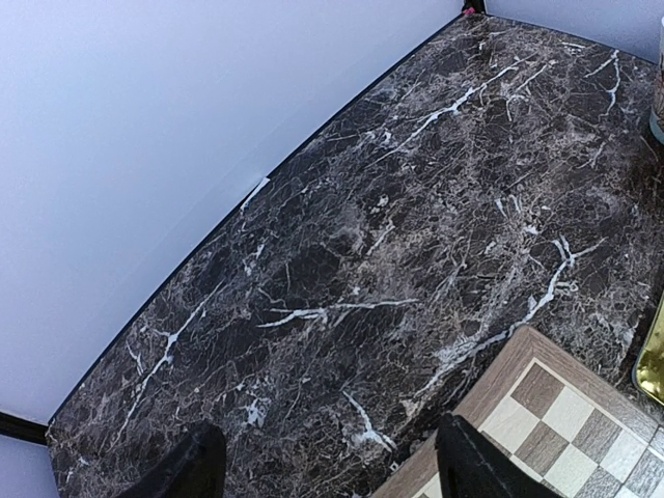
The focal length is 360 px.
Of the surface at (110, 117) and the surface at (623, 190), the more distant from the viewpoint is the surface at (110, 117).
Between the surface at (392, 161) and the surface at (358, 402), the one lying at greater depth is the surface at (392, 161).
Depth-wise, of the surface at (51, 407) and the surface at (580, 118), the nearer is the surface at (580, 118).
The distance of the surface at (358, 402) from the surface at (580, 118) is about 0.41 m.
From where the picture was taken, the surface at (429, 140) is about 0.41 m away.
The surface at (623, 190) lies at a distance from the surface at (110, 117) of about 0.57 m.
